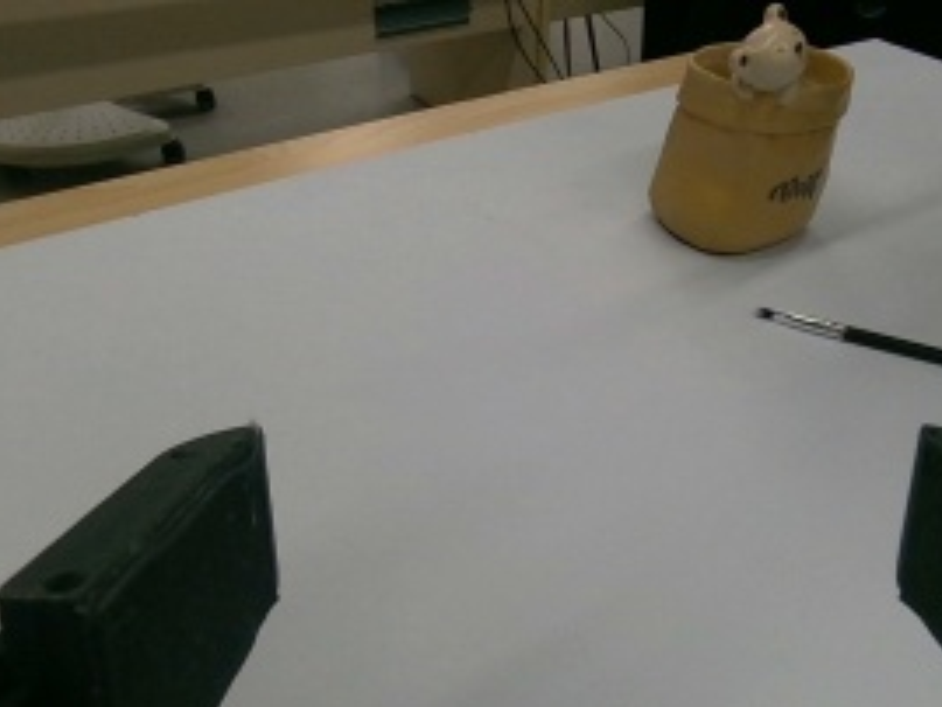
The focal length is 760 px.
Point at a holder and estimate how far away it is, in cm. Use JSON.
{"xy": [747, 145], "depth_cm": 33.4}
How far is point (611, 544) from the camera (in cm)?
24.0
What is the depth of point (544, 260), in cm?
36.4
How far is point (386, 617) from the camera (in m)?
0.218
